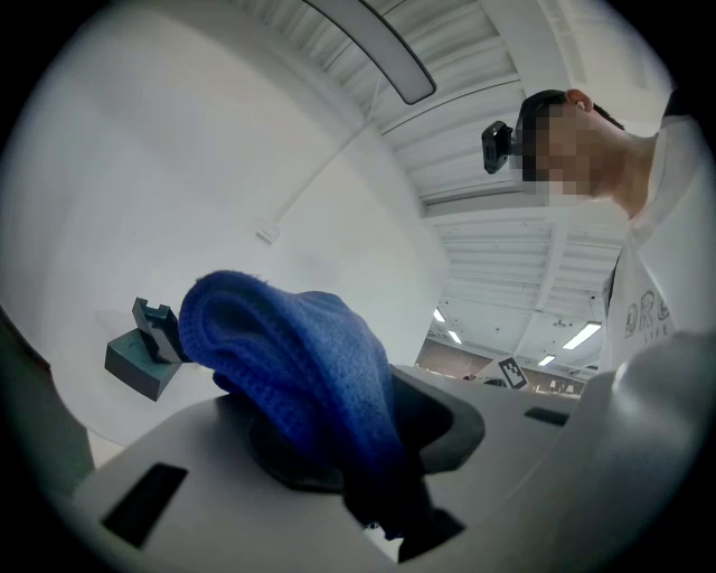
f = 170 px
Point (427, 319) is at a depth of 1.87 m.
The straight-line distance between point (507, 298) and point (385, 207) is 2.39 m.
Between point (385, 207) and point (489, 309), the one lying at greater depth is point (489, 309).
